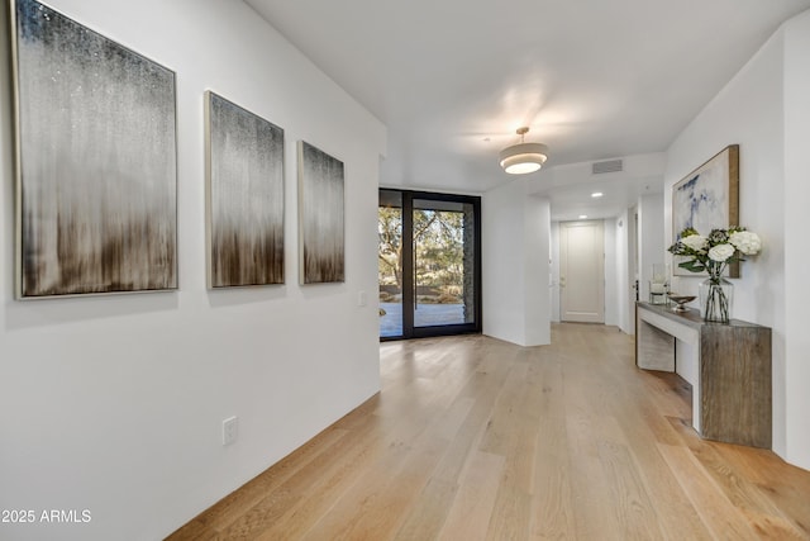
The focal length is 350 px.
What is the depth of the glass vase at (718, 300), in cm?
243.2
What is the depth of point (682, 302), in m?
3.09
